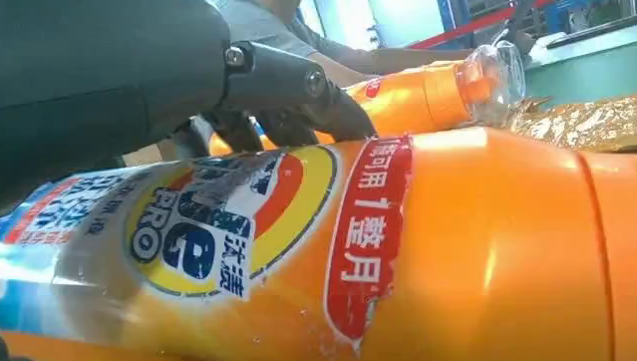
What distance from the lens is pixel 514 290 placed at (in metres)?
0.087

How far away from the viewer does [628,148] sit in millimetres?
254

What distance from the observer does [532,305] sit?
87 mm

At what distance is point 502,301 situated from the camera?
87mm
